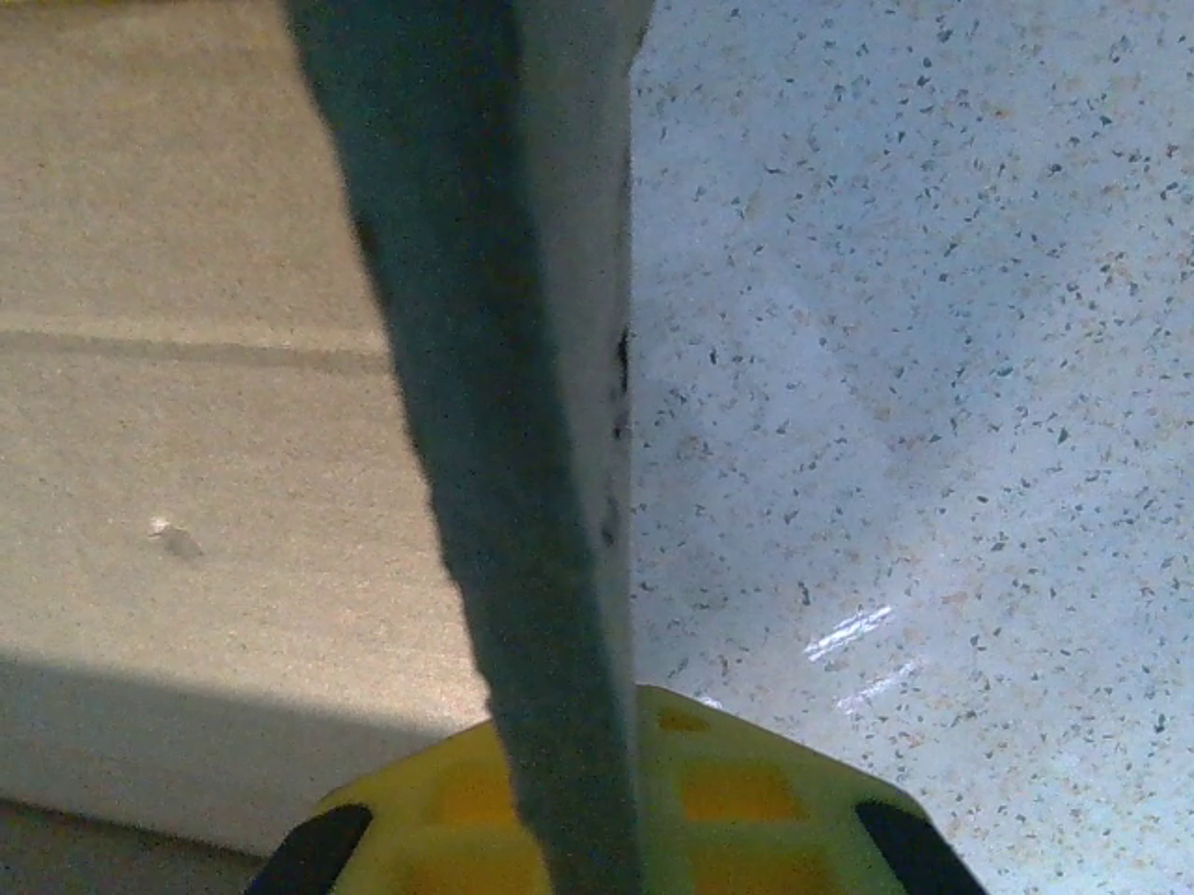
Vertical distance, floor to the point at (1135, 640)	0 cm
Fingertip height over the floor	12 cm
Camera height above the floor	21 cm
